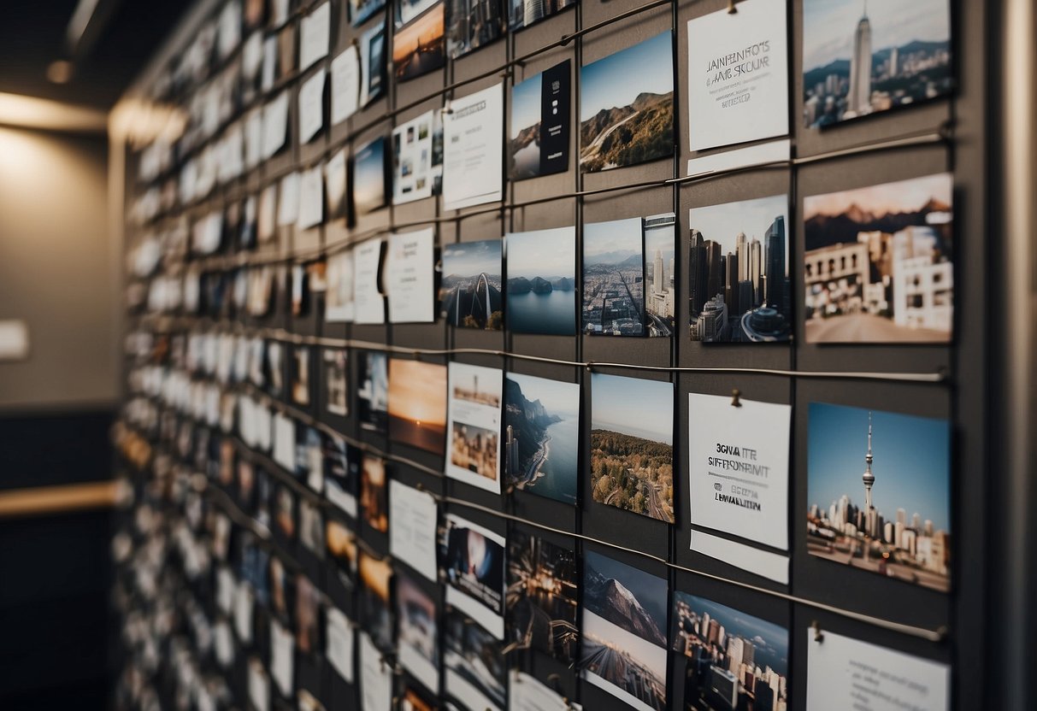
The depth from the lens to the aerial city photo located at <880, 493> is 29.6in.
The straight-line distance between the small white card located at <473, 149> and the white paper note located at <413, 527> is 20.9in.
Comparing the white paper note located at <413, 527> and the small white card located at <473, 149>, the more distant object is the white paper note.
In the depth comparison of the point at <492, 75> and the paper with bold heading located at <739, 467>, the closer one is the paper with bold heading located at <739, 467>.
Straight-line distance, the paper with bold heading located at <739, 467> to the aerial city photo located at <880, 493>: 5.1in.
